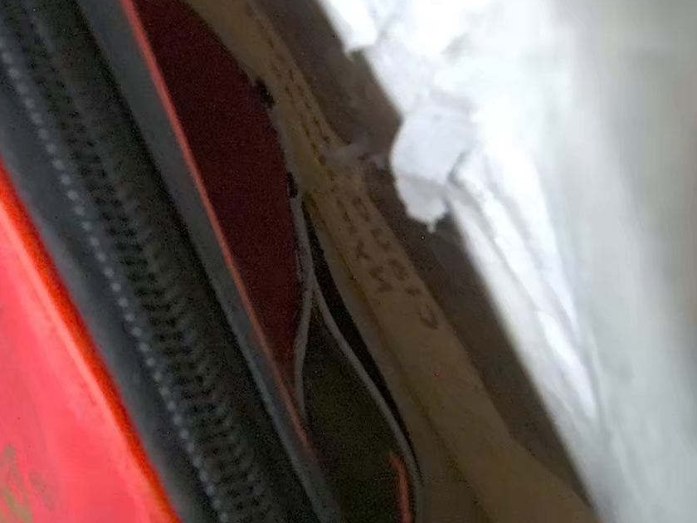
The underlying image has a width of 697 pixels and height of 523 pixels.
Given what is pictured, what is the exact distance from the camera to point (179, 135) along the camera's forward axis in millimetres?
64

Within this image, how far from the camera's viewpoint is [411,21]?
0.214ft

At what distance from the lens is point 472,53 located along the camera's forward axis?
64mm

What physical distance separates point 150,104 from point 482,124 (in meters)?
0.037

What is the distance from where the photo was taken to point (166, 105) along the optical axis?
0.062 m

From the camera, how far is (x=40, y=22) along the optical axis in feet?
0.187

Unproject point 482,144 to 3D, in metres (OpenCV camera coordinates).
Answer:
(0.015, -0.012, 0.066)

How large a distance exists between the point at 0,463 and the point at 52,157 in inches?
2.50

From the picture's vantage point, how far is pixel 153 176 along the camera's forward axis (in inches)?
2.39

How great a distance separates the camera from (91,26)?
0.060 metres

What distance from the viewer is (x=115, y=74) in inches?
2.38

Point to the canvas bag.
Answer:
(624, 223)

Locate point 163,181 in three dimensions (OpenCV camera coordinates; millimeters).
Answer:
(-21, -8, 61)
